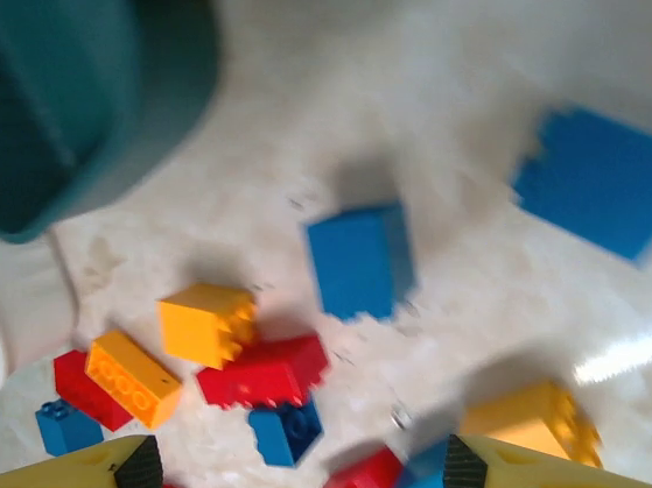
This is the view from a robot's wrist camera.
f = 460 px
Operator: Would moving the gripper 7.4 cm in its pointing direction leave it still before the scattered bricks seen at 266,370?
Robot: yes
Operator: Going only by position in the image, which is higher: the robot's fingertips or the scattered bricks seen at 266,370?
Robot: the scattered bricks seen at 266,370
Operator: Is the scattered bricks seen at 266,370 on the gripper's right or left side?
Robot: left
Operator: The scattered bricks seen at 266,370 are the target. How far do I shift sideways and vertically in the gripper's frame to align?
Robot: left: 1.6 cm, down: 5.8 cm
